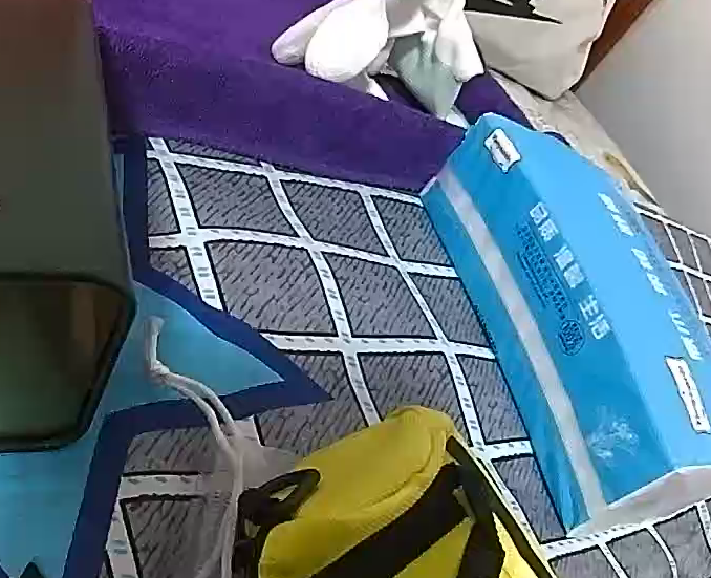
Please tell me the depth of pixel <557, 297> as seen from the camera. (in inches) 8.6 inches.
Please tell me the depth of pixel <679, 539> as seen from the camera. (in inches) 9.5 inches.
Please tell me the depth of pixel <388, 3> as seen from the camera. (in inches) 10.5 inches.
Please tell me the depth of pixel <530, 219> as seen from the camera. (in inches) 9.2 inches.
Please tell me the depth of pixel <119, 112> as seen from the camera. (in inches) 8.0 inches.
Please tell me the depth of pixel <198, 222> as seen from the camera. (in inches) 7.8 inches.
